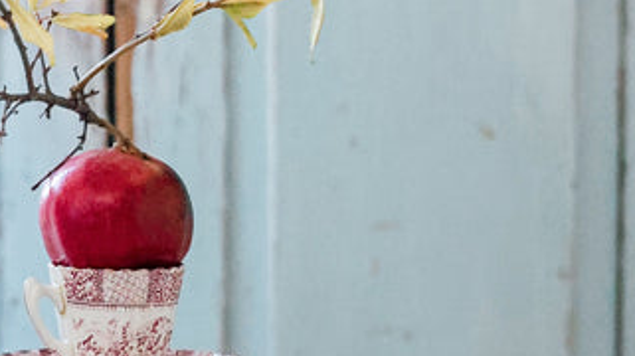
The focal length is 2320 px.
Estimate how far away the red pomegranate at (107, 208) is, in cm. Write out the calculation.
Opposite edges: (39, 210), (193, 211)
Physical size ~ 8.6 cm
Size in the image = sqrt((193 - 39)**2 + (211 - 210)**2) = 154 px
Depth = focal length * physical size / size in the image = 2320 * 8.6 / 154 = 129.6 cm
